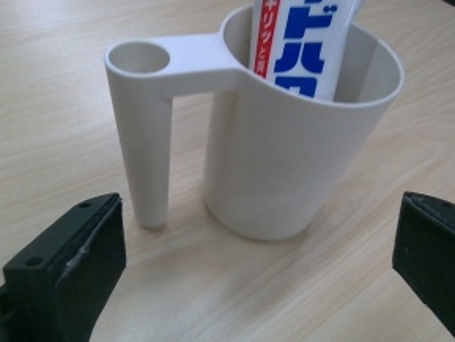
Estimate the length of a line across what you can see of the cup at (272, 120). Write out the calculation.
Real span ~ 10.5 cm
Edges: (121, 150), (396, 97)
Apparent span = sqrt((396 - 121)**2 + (150 - 97)**2) = 280 px
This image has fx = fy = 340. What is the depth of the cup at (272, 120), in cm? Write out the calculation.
Distance = focal length * real span / apparent span = 340 * 10.5 / 280 = 12.8 cm
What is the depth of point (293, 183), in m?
0.150
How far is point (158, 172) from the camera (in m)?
0.146
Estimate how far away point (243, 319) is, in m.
0.165
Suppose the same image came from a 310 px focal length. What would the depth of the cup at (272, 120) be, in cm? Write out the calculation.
Distance = focal length * real span / apparent span = 310 * 10.5 / 280 = 11.6 cm
